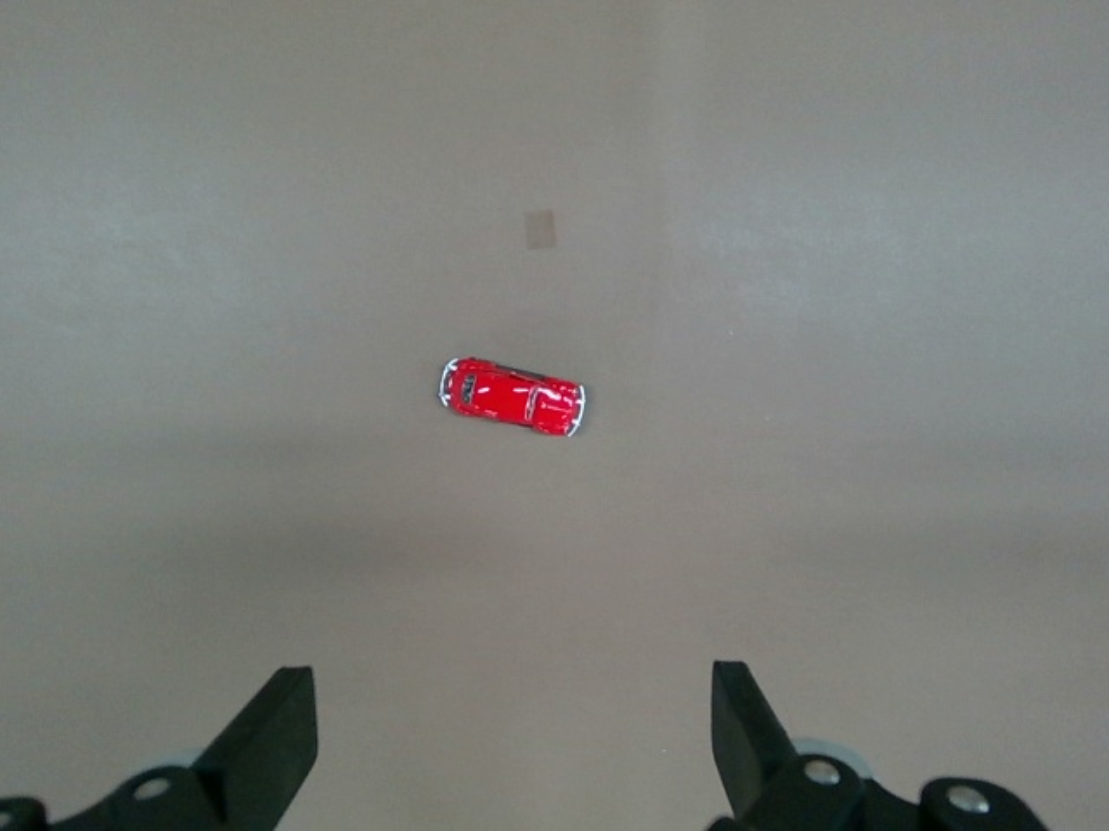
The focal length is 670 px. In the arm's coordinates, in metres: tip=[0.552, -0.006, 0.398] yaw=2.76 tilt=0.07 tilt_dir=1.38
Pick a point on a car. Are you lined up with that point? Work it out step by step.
Car: pixel (479, 388)
Spot straight below the gripper: (541, 427)
Error right in the picture ≈ -0.049 m
Error up in the picture ≈ 0.032 m
Picture right, in the arm's axes = (cos(yaw), sin(yaw)) = (cos(2.76), sin(2.76)) = (-0.928, 0.372)
Picture up, in the arm's axes = (-sin(yaw), cos(yaw)) = (-0.372, -0.928)
Move = error right × picture right + error up × picture up = -0.049 × (-0.928, 0.372) + 0.032 × (-0.372, -0.928) = (0.034, -0.048) m
New position = tip + move = (0.552, -0.006) + (0.034, -0.048) = (0.586, -0.054) m
Length of the move = √(0.034² + (-0.048)²) = 0.059 m
Lined up (within 0.02 m)? 0.059 ≥ 0.02, so no
